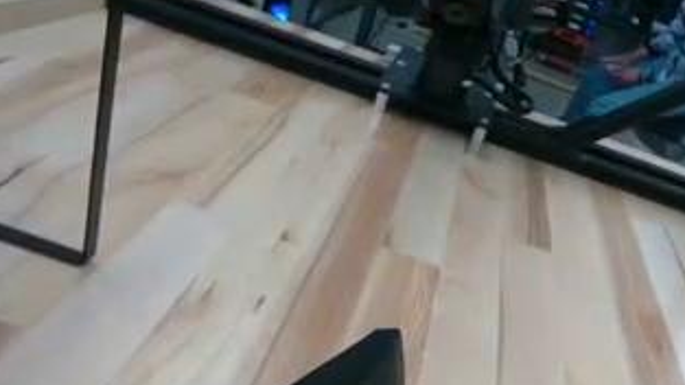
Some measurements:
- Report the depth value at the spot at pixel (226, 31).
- 78.3 cm.
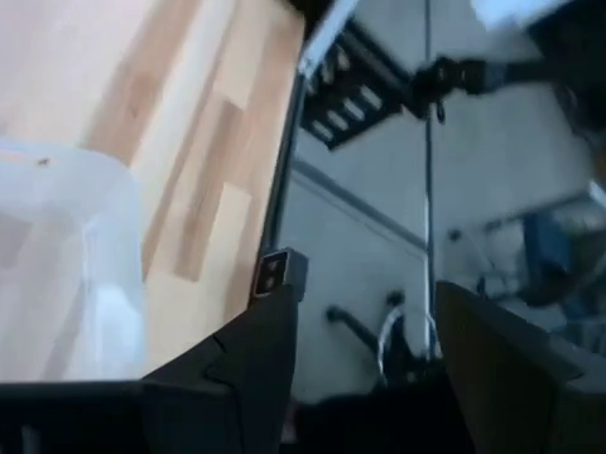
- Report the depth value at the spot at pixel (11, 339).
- 27.5 cm.
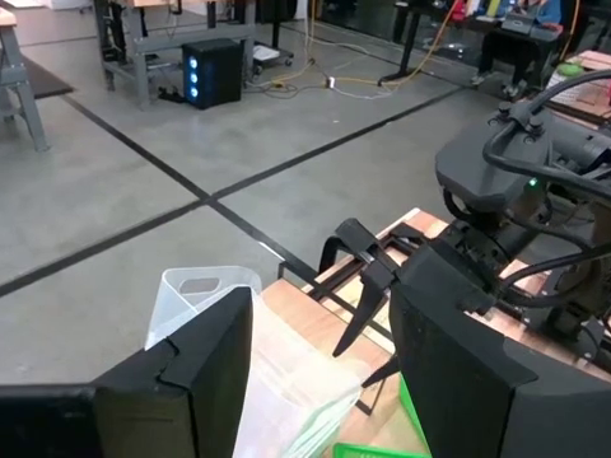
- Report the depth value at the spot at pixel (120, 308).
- 175.1 cm.
